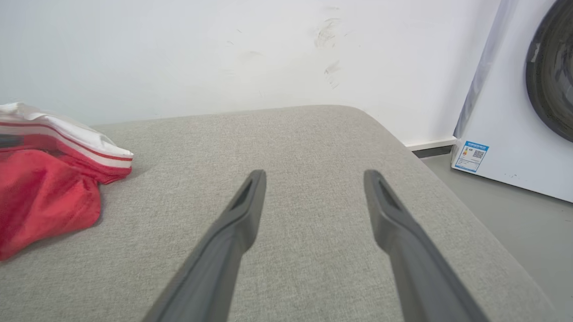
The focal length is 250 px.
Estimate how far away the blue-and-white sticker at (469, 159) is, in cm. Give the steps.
Real span ≈ 10.0 cm
Edge pixels: (465, 169), (477, 143)
Span in pixels = √((477 - 465)² + (169 - 143)²) = 29 px
Depth = focal length · real span / span in pixels = 250 · 10.0 / 29 = 86.2 cm
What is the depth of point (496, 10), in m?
0.730
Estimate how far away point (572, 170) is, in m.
0.710
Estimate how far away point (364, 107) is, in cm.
79.1
